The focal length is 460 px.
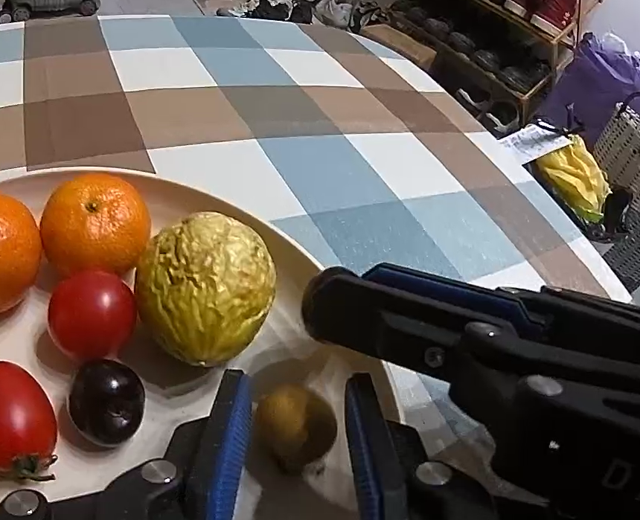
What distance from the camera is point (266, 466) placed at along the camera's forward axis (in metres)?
0.14

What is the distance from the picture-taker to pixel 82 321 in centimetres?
12.2

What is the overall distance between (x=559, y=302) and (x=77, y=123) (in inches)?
9.59

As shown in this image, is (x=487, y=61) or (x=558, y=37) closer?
(x=558, y=37)

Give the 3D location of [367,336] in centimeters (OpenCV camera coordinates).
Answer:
(1.2, 2.0, 11.9)

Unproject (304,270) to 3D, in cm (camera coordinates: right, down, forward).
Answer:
(-0.6, 0.4, 16.8)

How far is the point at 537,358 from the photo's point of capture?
8.3cm

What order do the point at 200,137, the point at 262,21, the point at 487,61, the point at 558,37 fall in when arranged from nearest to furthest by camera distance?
the point at 200,137
the point at 262,21
the point at 558,37
the point at 487,61

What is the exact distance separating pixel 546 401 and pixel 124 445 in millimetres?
118

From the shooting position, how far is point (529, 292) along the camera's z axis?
0.14 meters

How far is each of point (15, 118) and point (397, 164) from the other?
0.777 feet

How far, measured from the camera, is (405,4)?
1.50 metres

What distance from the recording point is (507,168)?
348 millimetres

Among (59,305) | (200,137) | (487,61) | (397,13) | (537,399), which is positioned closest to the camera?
(537,399)

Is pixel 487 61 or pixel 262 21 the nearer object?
pixel 262 21

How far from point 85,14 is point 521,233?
1.57m

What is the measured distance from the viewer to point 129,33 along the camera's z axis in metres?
0.31

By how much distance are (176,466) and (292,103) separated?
0.879ft

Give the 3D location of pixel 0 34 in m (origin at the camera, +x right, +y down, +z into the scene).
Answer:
(-0.249, -0.180, 0.263)

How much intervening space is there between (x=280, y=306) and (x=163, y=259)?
56 mm

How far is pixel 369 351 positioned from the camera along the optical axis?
119 mm

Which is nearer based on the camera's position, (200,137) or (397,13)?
(200,137)

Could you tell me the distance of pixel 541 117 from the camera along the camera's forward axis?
49.67 inches
